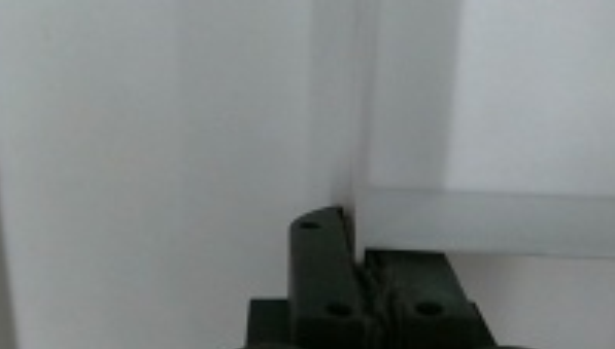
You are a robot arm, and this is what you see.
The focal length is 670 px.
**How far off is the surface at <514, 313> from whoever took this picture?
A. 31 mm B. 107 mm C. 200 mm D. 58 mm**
B

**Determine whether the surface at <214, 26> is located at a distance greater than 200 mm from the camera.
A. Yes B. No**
B

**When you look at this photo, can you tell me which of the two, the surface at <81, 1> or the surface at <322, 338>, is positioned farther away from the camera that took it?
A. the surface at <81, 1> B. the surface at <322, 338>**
A

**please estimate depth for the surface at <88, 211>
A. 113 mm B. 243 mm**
A

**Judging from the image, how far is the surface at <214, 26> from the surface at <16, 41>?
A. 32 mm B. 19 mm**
A

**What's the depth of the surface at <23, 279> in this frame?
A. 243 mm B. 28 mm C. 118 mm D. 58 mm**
C

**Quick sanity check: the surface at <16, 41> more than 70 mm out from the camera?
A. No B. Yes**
B

